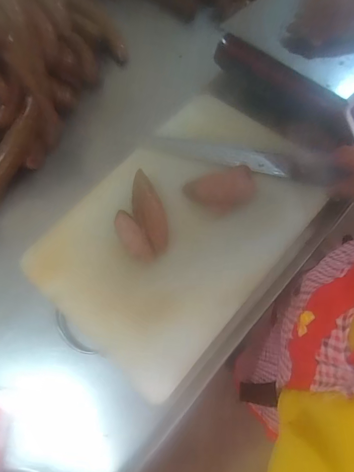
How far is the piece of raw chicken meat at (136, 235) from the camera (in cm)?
46.5
